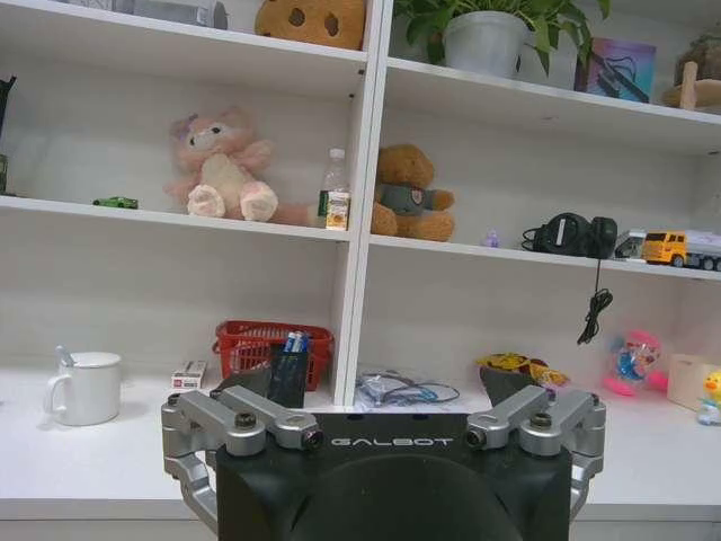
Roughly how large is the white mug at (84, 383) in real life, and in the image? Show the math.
Real size ≈ 11.7 cm
Edges: (79, 426), (89, 351)
Apparent size = √((89 − 79)² + (426 − 351)²) = 76 px
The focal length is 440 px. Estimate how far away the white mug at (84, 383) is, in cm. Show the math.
Distance = focal length × real size ÷ apparent size = 440 × 11.7 ÷ 76 = 67.7 cm
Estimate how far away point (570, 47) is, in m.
1.139
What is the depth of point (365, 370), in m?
1.094
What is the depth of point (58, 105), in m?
0.989
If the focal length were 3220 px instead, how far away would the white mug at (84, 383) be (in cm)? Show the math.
Distance = focal length × real size ÷ apparent size = 3220 × 11.7 ÷ 76 = 495.7 cm
